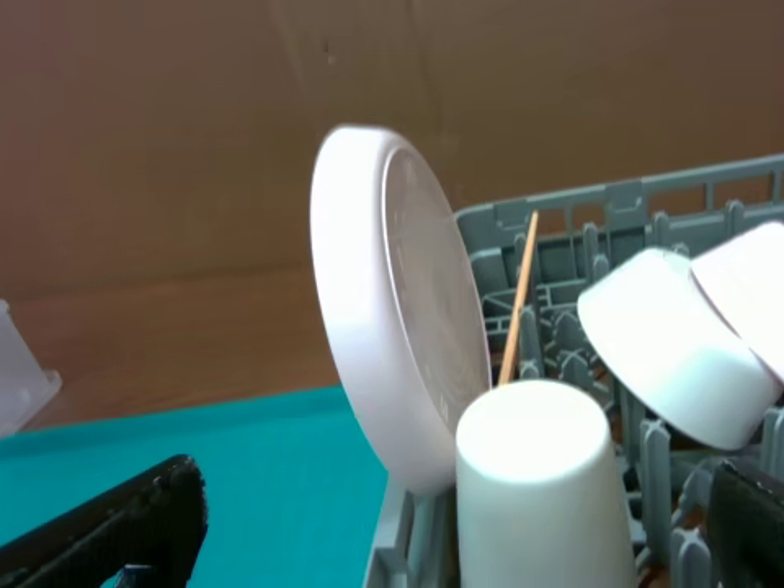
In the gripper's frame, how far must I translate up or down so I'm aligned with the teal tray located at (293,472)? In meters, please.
Go 0.200 m down.
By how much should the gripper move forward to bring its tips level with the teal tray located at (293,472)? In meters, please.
0.214 m or so.
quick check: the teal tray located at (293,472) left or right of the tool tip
Confirmed: left.
